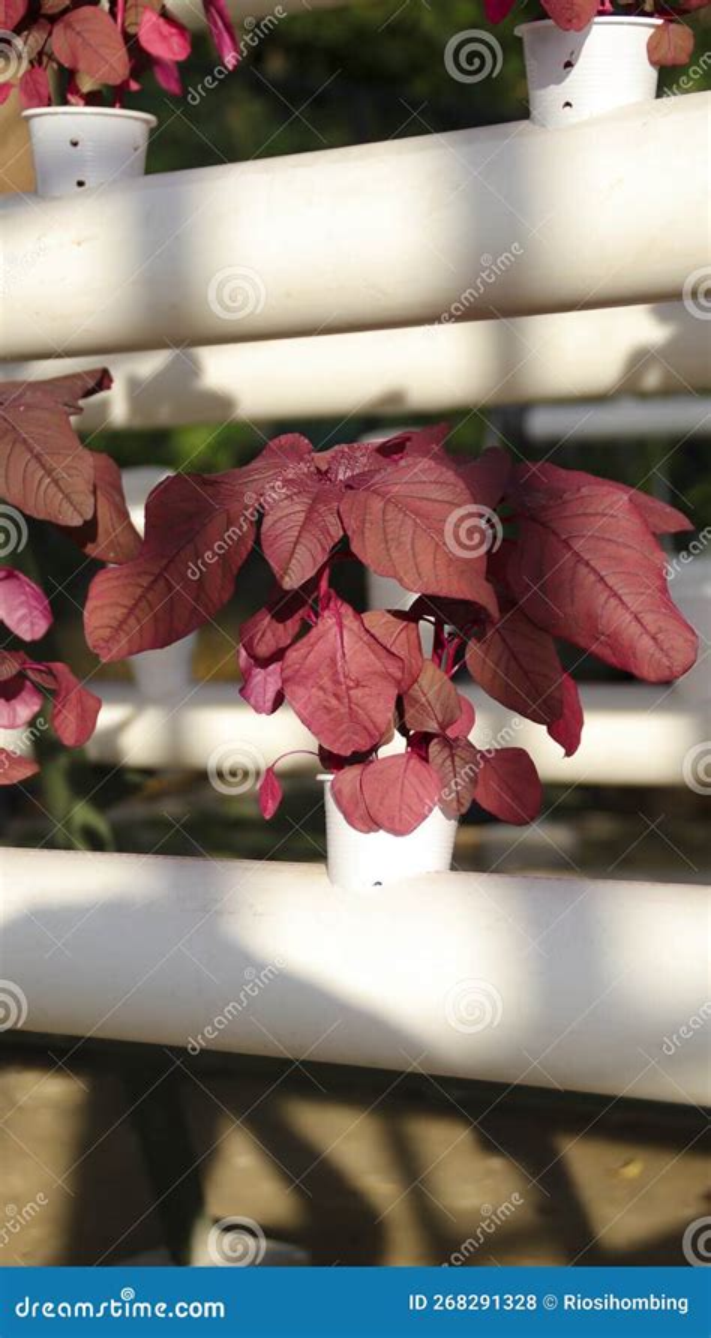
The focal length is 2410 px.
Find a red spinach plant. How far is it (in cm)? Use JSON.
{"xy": [468, 599], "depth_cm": 117.0}
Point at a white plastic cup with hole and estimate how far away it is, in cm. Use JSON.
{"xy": [587, 68], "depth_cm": 136.0}
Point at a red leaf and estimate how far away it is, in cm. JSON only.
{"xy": [602, 582], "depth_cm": 117.8}
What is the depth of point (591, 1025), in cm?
119.0
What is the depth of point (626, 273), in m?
1.26
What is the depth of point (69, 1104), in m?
1.92
